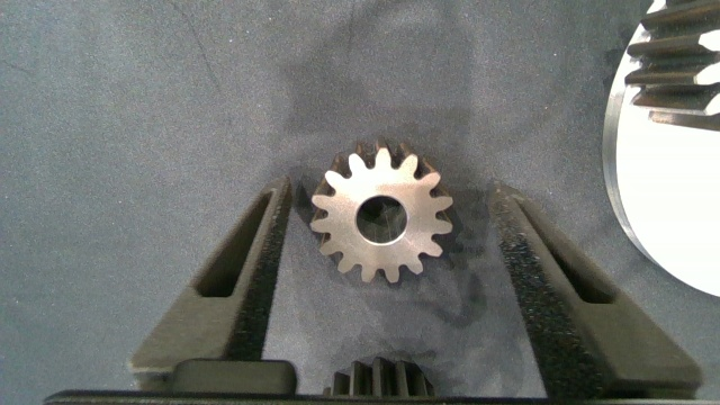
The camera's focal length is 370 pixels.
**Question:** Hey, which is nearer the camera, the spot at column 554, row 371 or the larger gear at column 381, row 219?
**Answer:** spot at column 554, row 371

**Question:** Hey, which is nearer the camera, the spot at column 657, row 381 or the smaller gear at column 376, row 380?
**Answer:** spot at column 657, row 381

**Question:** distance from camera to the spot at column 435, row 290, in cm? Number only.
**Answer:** 14.5

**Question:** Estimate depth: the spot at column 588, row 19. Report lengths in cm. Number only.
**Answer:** 11.5

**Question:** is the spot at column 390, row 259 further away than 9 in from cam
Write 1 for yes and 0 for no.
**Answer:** 0

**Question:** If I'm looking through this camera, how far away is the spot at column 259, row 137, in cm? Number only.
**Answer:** 12.8

